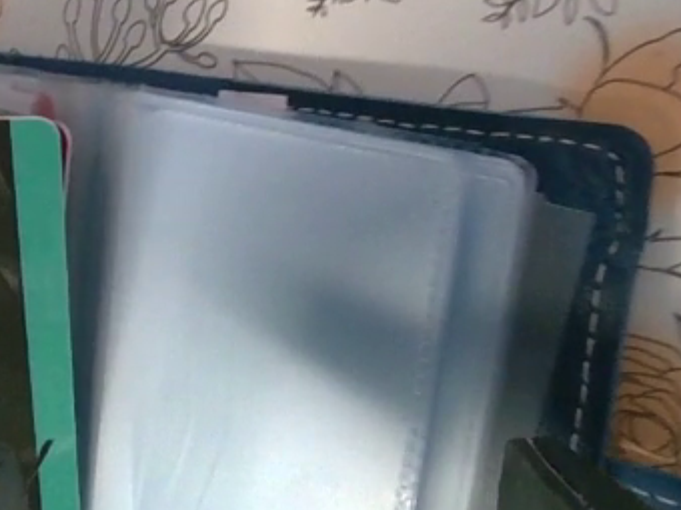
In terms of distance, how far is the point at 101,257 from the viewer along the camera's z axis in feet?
0.44

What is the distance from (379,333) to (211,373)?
0.03 metres

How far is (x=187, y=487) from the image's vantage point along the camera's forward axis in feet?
0.43

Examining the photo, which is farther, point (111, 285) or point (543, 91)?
point (111, 285)

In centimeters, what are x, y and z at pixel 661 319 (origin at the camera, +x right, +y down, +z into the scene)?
(3.8, 0.7, 10.7)

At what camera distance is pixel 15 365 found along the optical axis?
0.12m

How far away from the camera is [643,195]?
105 millimetres

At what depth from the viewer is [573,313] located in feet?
0.35

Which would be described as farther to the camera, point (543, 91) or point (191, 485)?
point (191, 485)

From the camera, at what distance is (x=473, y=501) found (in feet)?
0.36

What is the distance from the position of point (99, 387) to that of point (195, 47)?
56mm

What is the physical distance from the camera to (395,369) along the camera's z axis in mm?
109

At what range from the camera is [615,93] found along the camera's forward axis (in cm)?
10.4

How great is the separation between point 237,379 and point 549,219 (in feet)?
0.16

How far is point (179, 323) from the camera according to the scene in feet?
0.41

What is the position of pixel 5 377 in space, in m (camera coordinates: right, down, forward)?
(-0.050, 0.018, 0.124)

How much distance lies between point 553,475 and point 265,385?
45 millimetres

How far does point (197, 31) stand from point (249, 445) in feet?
0.20

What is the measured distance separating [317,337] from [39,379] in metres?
0.04

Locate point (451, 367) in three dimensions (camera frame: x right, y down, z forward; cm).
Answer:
(1.3, 1.3, 10.6)
